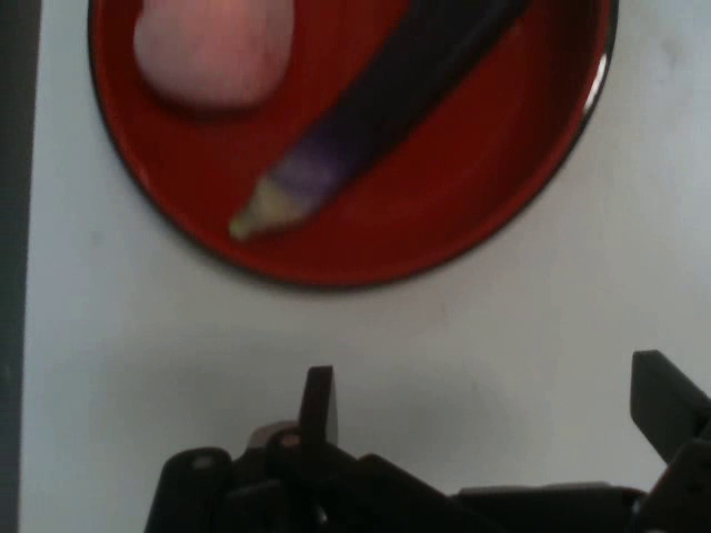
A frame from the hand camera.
Q1. how far away is the surface at (650, 33) from the camera in this shot
(in inches) Number only.
A1. 12.1

Q2. If I drew a straight line from the surface at (641, 108) to the surface at (650, 33), how long would it be, in inches? Number only.
A2. 1.3

Q3. Give me the depth of the surface at (553, 419). (in inches) Number only.
A3. 12.7

Q4. please estimate depth for the surface at (218, 110)
(in inches) Number only.
A4. 12.8

